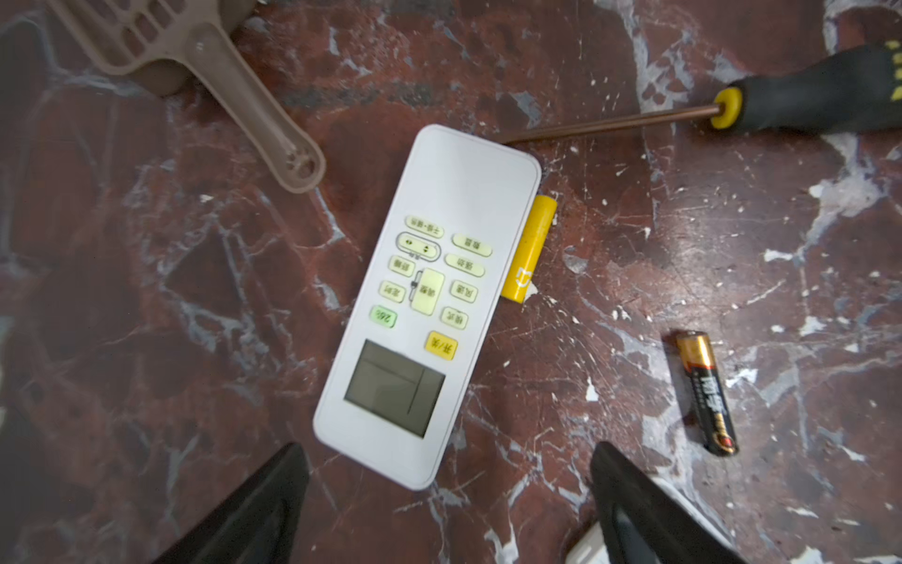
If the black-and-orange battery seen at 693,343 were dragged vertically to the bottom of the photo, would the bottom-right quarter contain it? yes
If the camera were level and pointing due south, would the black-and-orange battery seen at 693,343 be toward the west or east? west
